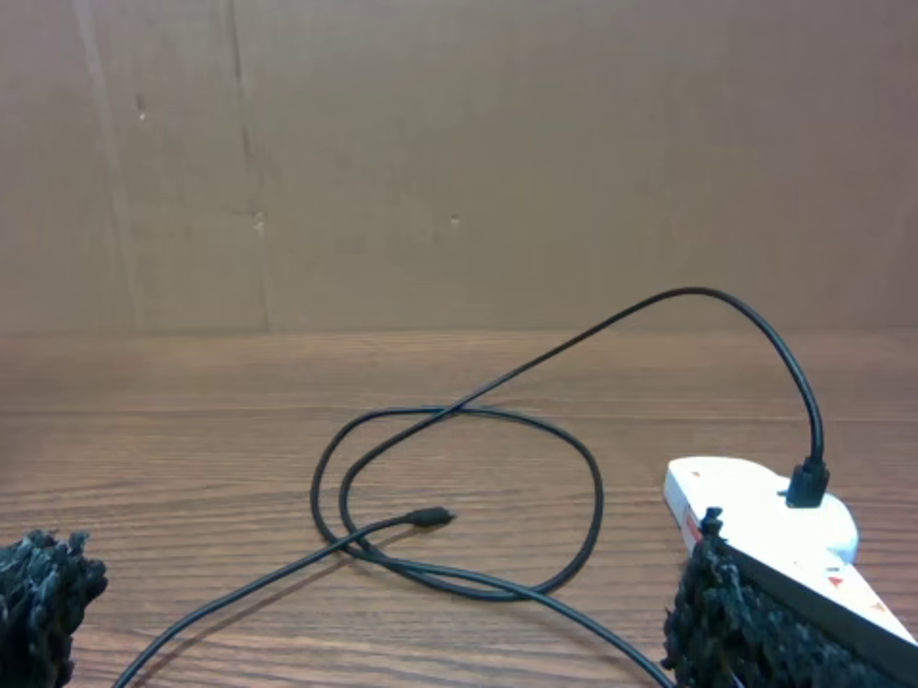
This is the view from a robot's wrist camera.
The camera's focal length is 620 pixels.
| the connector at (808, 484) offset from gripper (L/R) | right 193 mm |
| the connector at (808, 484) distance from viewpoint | 282 mm |
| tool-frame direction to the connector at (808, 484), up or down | down |
